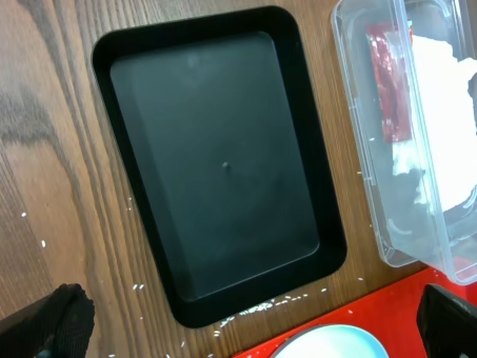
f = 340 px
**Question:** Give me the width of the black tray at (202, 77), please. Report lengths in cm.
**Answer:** 19.5 centimetres

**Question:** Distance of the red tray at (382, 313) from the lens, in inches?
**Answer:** 16.8 inches

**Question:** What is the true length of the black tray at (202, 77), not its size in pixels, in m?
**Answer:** 0.285 metres

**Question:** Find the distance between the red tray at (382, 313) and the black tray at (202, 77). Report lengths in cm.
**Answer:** 35.3 centimetres

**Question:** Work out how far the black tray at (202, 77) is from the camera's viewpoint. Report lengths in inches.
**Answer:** 13.3 inches

